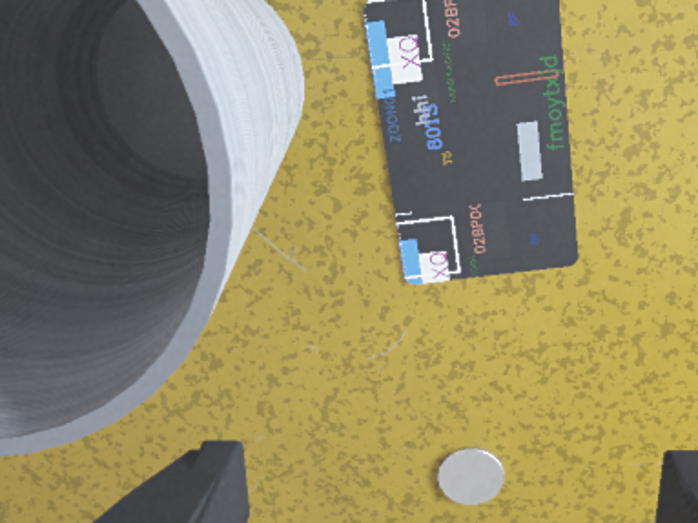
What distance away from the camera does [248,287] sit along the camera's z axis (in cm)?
22.1

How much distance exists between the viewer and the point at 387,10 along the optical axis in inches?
7.20

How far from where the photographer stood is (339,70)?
0.629 feet

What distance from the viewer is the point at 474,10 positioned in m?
0.179

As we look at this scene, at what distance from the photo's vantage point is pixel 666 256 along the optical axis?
0.649 ft

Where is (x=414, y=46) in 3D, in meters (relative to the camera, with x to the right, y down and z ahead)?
(0.018, -0.061, 0.185)

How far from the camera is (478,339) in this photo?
0.217m

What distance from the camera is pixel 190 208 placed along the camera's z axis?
185 millimetres

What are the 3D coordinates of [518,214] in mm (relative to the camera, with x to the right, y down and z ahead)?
(51, -14, 199)

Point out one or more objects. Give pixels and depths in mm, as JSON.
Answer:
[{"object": "coin", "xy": [471, 474], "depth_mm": 233}, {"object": "card", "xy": [476, 128], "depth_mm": 191}, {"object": "cup", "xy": [37, 146], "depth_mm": 176}]

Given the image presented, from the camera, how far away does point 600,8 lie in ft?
0.574
